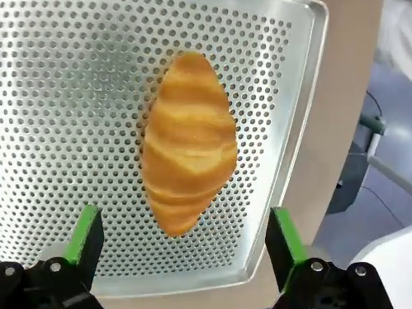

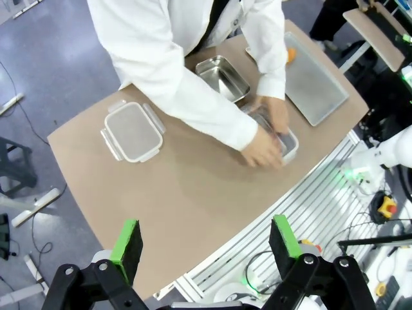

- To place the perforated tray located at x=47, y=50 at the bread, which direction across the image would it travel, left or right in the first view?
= right
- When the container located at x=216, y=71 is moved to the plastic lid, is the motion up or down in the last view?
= down
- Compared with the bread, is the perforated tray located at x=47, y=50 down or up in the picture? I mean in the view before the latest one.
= up
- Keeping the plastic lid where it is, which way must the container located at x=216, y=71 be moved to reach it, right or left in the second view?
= left
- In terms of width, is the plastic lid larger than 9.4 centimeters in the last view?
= Yep
